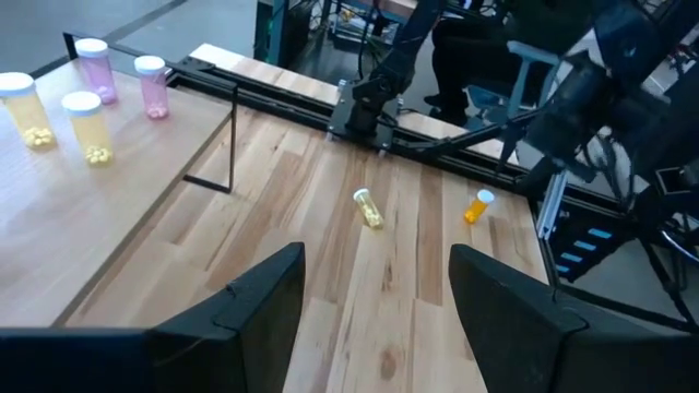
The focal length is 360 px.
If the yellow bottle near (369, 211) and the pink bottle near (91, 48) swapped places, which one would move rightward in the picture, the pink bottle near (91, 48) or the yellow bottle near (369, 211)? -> The pink bottle
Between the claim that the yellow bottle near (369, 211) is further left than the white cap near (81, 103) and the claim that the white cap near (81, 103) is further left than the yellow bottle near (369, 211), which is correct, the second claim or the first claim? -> The second claim
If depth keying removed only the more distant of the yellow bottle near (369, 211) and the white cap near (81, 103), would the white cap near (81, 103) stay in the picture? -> Yes
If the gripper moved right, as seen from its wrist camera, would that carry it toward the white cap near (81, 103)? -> No
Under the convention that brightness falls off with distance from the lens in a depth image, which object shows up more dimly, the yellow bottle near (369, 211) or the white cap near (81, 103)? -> The yellow bottle
